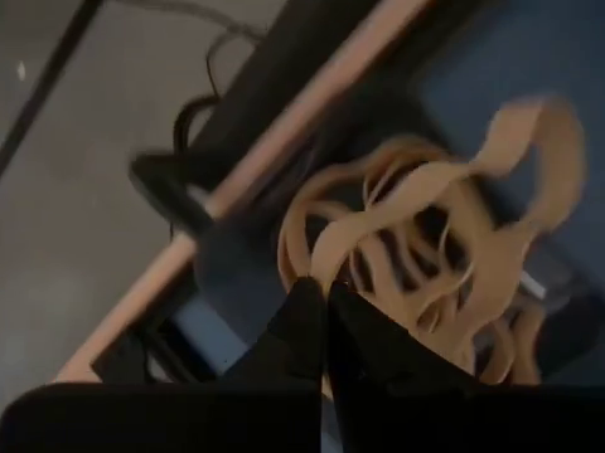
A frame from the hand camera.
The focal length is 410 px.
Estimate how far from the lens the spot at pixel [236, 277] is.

It's 28.1 cm away.

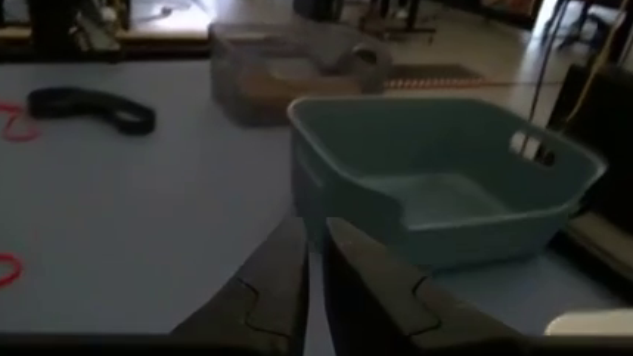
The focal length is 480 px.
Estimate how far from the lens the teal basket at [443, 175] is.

It's 45.7 cm away.

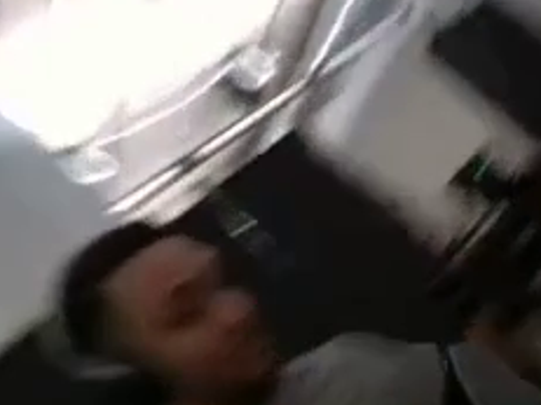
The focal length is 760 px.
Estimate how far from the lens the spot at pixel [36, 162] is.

It's 312.9 cm away.

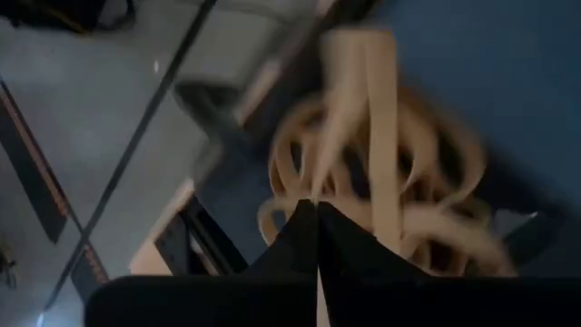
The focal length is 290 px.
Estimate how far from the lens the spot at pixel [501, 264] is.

It's 16.7 cm away.

